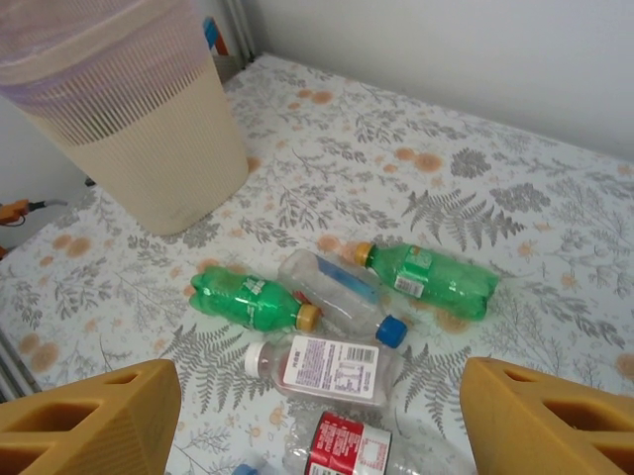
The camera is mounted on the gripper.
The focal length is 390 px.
Q1. From this vantage point, how far off is the green bottle at pixel <243, 297> in cm?
A1. 45

Q2. What is the depth value of the white-capped bottle at pixel <327, 368> in cm?
A2. 40

Q3. closer one? pixel <342, 66> / pixel <477, 85>
A3. pixel <477, 85>

